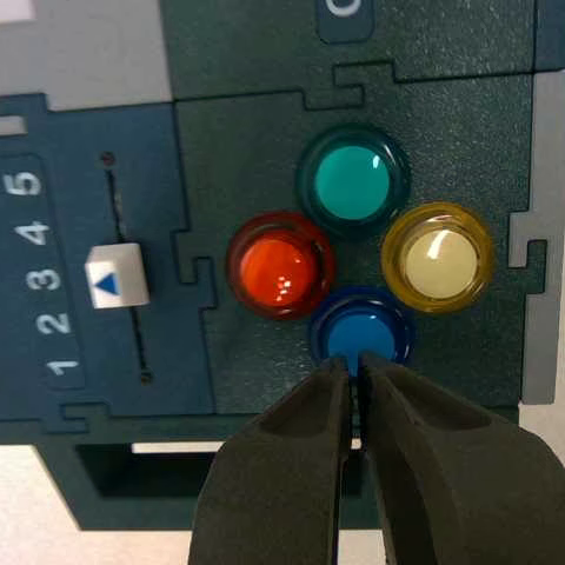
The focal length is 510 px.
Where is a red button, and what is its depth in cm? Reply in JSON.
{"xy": [280, 253], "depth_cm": 14.3}
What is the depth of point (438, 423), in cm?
9.1
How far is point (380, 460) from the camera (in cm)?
11.9
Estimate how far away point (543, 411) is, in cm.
25.3
